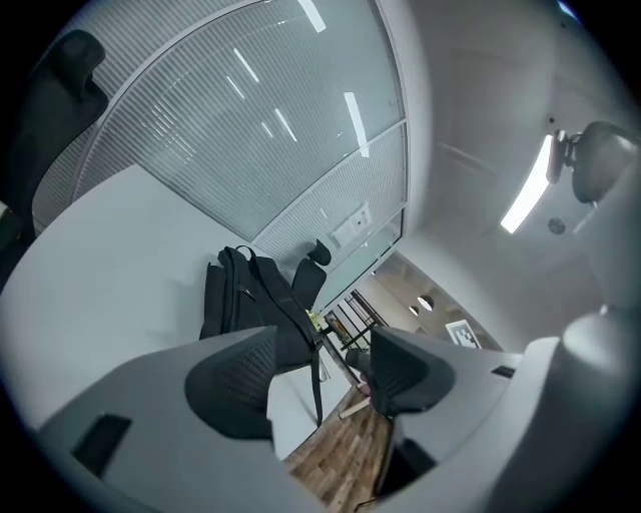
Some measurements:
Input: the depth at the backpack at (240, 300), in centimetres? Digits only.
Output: 29.4
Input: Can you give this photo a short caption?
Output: A black backpack on a white table beside a glass partition, seen from a gripper's fisheye camera.
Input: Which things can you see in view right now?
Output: I can see a black backpack, a white table, black chairs, a striped glass wall, a wood floor, ceiling lights and my gripper's fingers.
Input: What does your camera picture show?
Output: It shows a tilted wide-angle indoor view, with your gripper's dark-tipped fingers in front of a black bag on a white table, a striped glass wall and a wooden floor beyond.
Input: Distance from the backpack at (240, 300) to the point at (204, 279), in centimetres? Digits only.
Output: 22.0
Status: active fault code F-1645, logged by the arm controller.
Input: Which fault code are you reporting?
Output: Fault code F-1645.
